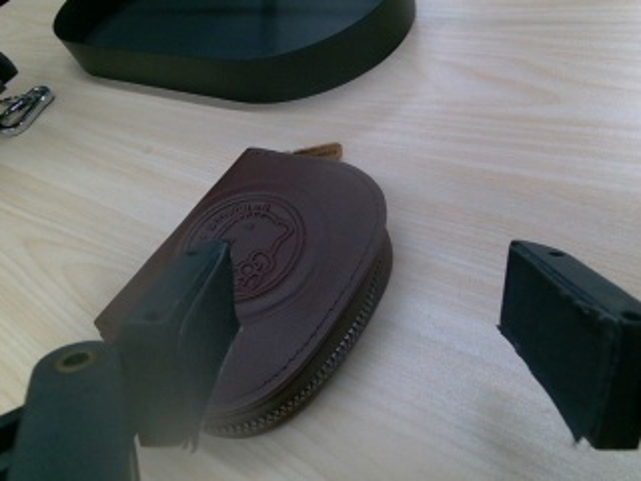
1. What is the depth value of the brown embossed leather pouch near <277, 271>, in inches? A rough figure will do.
6
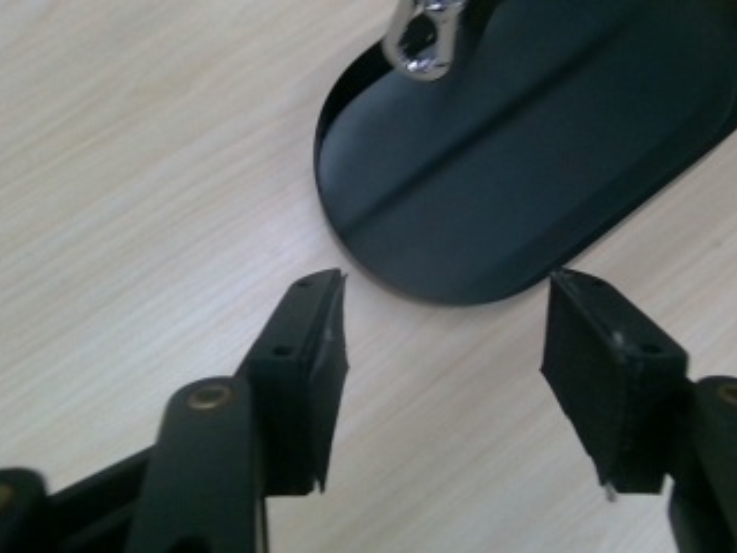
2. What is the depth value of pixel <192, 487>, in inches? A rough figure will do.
2
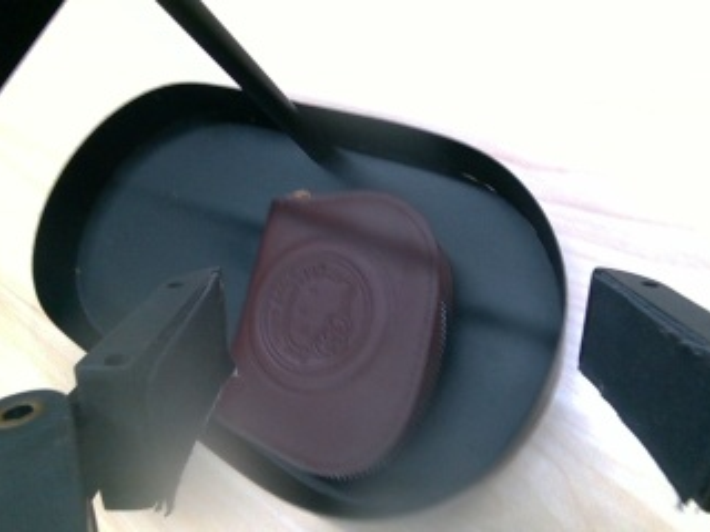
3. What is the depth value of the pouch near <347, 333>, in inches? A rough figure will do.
7
